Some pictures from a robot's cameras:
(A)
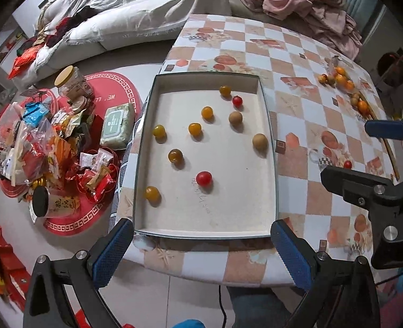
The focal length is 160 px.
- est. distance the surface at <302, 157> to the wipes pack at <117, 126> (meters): 0.498
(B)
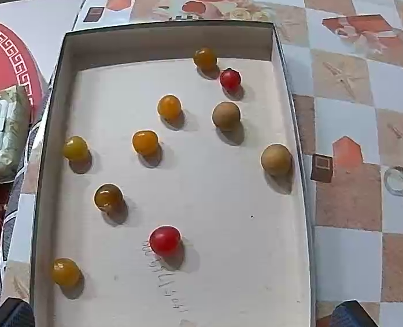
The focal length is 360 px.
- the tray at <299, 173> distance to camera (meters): 0.275
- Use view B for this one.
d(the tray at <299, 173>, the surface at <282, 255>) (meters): 0.067
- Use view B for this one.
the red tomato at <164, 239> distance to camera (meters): 0.260
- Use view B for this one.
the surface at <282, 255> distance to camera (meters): 0.275
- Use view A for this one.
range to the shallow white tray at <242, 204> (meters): 0.247
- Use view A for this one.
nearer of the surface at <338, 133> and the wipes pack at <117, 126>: surface at <338, 133>
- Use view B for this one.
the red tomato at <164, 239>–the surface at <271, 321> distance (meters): 0.106
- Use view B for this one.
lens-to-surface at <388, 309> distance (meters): 0.260
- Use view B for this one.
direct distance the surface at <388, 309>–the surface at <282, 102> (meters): 0.210
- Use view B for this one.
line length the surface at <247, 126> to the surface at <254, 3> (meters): 0.168
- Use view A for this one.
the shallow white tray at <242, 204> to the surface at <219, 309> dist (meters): 0.826
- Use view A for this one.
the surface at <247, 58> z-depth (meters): 0.344
